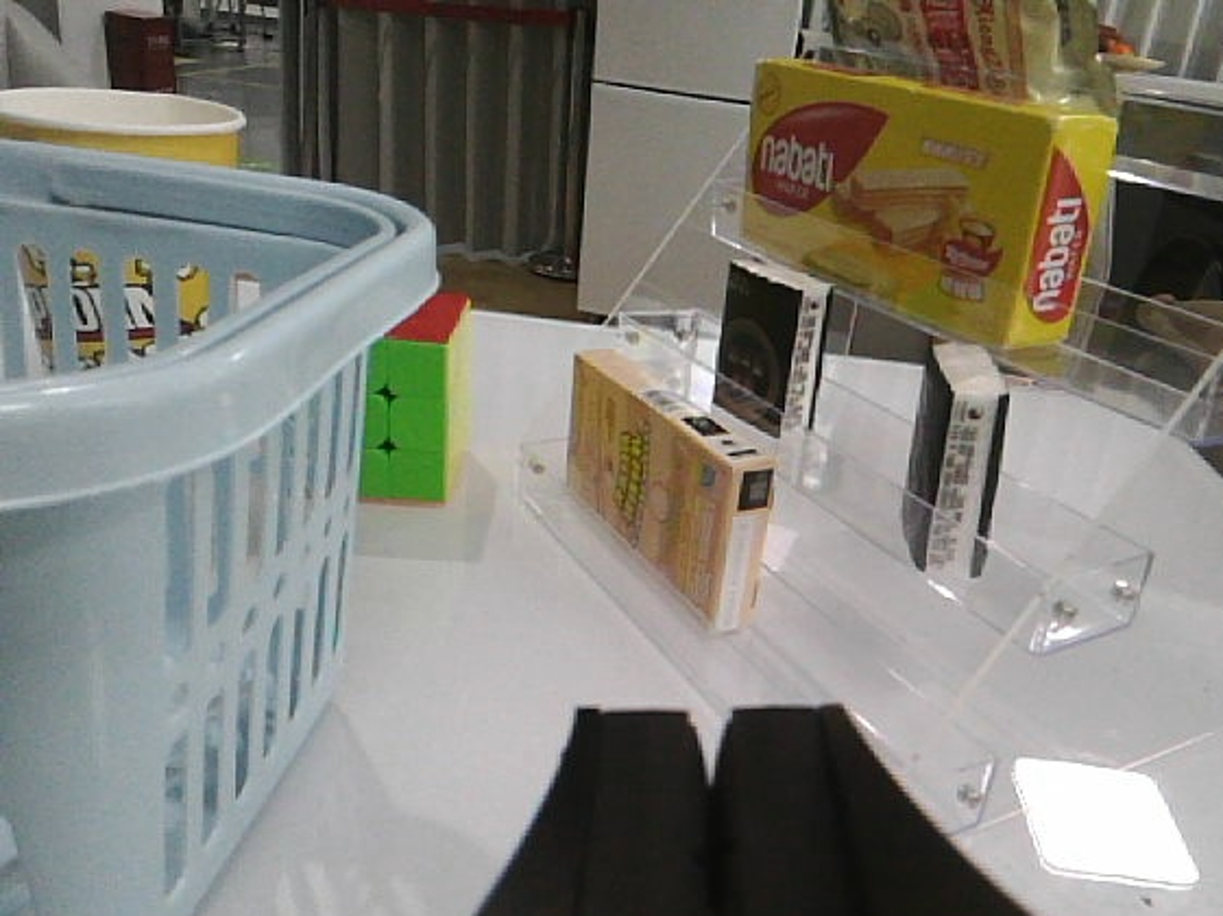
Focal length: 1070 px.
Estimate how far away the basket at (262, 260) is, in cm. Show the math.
Physical size ≈ 23.1 cm
Edge pixels: (219, 169), (219, 873)
Size in pixels = 873 − 169 = 704 px
Distance = focal length × physical size ÷ size in pixels = 1070 × 23.1 ÷ 704 = 35.1 cm
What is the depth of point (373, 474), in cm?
56.1
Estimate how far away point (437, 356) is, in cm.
53.5
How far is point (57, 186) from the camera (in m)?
0.375
